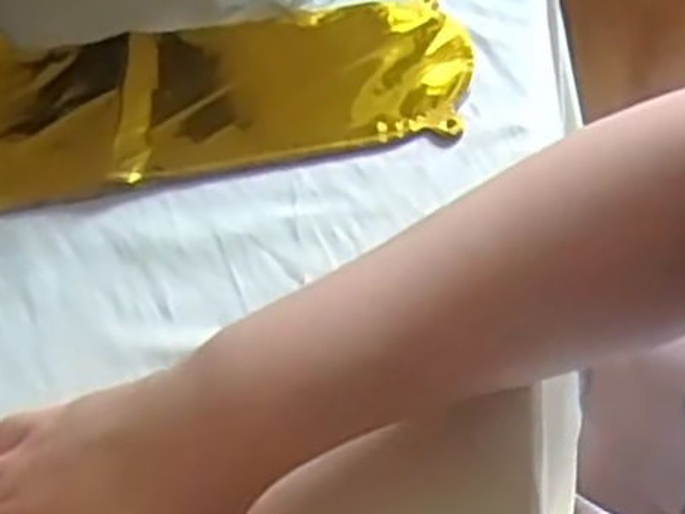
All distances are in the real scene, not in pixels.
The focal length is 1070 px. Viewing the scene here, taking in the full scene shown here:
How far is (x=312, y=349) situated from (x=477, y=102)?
8.65 inches

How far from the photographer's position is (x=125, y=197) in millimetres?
541

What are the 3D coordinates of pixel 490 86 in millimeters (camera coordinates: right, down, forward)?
(79, -90, 555)

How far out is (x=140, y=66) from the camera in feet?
1.984

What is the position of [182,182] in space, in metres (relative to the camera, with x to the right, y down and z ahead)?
(-0.079, -0.038, 0.544)

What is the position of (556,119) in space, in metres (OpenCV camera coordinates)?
(0.111, -0.071, 0.541)

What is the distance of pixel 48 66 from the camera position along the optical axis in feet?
2.023

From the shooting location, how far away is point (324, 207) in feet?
1.695

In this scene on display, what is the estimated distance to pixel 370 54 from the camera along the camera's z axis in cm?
58.4

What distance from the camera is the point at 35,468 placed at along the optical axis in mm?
391

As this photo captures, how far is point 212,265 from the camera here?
502 millimetres

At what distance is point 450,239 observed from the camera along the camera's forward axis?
380 millimetres

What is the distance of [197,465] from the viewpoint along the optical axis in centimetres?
37.6
